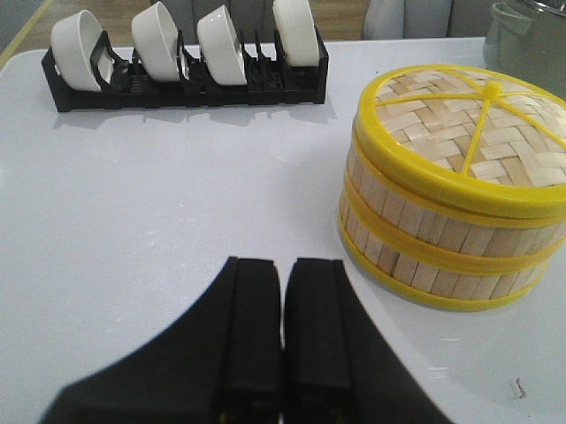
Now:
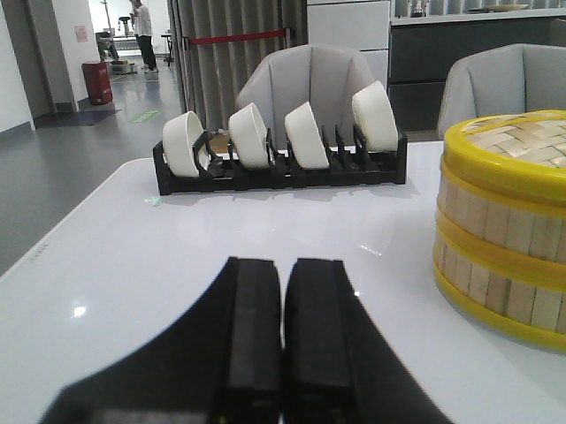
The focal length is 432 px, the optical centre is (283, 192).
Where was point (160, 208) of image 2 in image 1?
[61, 130]
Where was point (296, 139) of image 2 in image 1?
[211, 53]
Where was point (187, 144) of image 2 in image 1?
[82, 55]
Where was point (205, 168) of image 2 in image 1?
[108, 79]
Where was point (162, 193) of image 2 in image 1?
[60, 110]
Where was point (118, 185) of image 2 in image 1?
[6, 93]
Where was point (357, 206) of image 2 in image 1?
[275, 132]
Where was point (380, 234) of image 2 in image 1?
[294, 171]
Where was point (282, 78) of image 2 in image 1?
out of view
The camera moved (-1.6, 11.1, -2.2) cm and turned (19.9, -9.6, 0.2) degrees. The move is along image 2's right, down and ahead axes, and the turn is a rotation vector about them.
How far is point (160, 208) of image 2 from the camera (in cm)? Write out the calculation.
Match in image 1: (61, 130)
Lens distortion: small
With the camera's turn undone = (61, 130) rotated by (-19.9, 9.6, -0.2) degrees = (145, 282)
Parallax in y = 282 - 208 = 74 px
Pixels from centre = 282 - 192 = 90 px
Depth = (focal length * move down - pixels from centre * move ahead) / parallax = (432 * 11.1 - 90 * (-2.2)) / 74 = (4795.2 - (-198)) / 74 = 4993.2 / 74 = 67.5 cm
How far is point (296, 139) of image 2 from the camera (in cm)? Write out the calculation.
Match in image 1: (211, 53)
Lens distortion: small
With the camera's turn undone = (211, 53) rotated by (-19.9, 9.6, -0.2) degrees = (286, 209)
Parallax in y = 209 - 139 = 70 px
Pixels from centre = 209 - 192 = 17 px
Depth = (focal length * move down - pixels from centre * move ahead) / parallax = (432 * 11.1 - 17 * (-2.2)) / 70 = (4795.2 - (-37.4)) / 70 = 4832.6 / 70 = 69.0 cm
